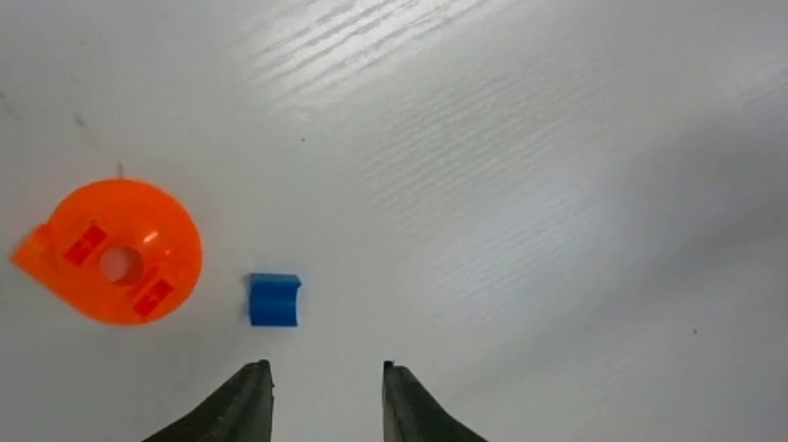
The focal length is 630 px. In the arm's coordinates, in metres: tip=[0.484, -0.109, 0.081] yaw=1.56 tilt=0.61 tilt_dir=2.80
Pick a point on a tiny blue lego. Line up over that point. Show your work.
Tiny blue lego: pixel (271, 291)
Spot straight below the gripper: (290, 304)
Error right in the picture ~ -0.006 m
Error up in the picture ~ 0.004 m
Picture right, in the arm's axes = (cos(yaw), sin(yaw)) = (cos(1.56), sin(1.56)) = (0.011, 1.000)
Picture up, in the arm's axes = (-sin(yaw), cos(yaw)) = (-1.000, 0.011)
Move = error right * picture right + error up * picture up = -0.006 * (0.011, 1.000) + 0.004 * (-1.000, 0.011) = (-0.004, -0.006) m
Goal = tip + move = (0.484, -0.109) + (-0.004, -0.006) = (0.480, -0.115) m
Distance to move = sqrt((-0.004)**2 + (-0.006)**2) = 0.007 m
Already lined up (within 0.02 m)? 0.007 < 0.02, so yes
